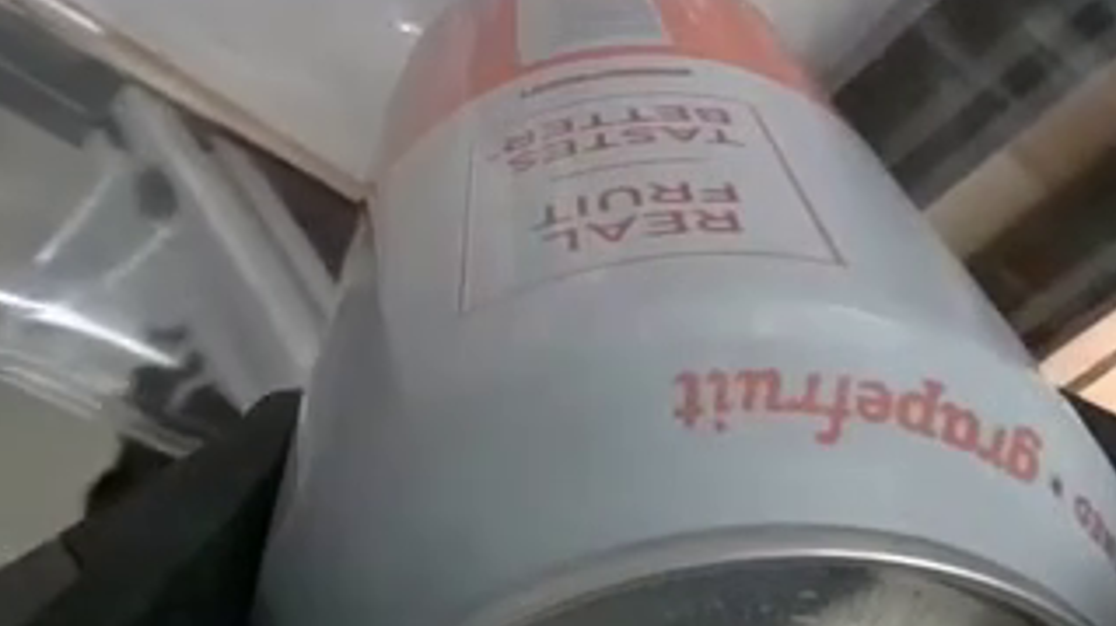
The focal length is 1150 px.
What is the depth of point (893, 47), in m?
0.217
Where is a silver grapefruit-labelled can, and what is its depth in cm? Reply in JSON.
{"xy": [701, 613], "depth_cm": 7.2}
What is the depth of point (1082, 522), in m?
0.073
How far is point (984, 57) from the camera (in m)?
0.218
